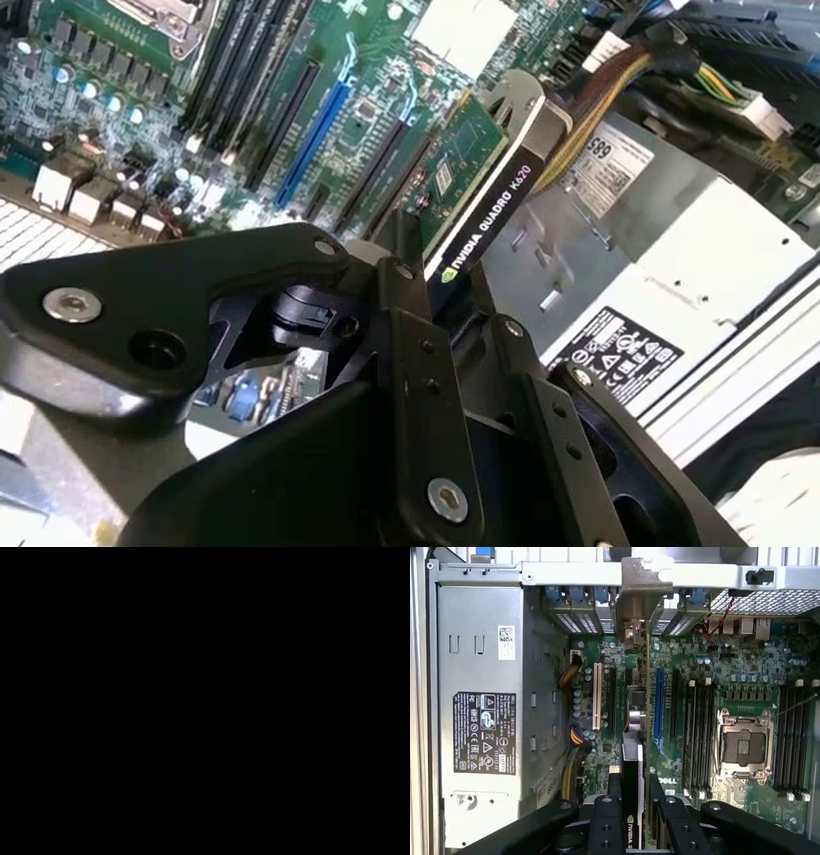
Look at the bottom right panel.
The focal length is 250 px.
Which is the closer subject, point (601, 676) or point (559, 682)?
point (559, 682)

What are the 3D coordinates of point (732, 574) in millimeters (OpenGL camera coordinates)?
(84, 92, -179)

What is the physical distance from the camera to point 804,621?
1.000ft

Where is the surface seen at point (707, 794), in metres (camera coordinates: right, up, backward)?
(0.122, -0.120, -0.334)

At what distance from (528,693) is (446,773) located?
0.301 feet

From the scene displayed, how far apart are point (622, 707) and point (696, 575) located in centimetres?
18.7

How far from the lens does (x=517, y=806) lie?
203 millimetres

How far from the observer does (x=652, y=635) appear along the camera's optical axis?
0.328 metres

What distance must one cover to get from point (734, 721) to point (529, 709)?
0.848 ft

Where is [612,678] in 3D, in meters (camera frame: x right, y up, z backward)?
(-0.004, 0.032, -0.331)

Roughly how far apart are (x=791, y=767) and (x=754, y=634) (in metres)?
0.183

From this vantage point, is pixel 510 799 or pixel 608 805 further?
pixel 510 799

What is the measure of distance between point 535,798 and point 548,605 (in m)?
0.178

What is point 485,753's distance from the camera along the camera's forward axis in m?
0.199

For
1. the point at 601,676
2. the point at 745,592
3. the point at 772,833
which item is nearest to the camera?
the point at 772,833

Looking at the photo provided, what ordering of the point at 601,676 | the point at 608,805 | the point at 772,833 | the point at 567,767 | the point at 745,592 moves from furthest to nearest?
the point at 601,676, the point at 567,767, the point at 745,592, the point at 608,805, the point at 772,833

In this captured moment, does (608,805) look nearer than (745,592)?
Yes

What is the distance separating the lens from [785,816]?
0.340 m

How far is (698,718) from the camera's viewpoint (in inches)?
13.10

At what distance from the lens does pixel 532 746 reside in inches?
8.67

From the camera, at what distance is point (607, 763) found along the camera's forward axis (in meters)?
0.344

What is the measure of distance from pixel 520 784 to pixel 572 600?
16.0 cm

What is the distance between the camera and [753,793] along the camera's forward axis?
1.112 ft
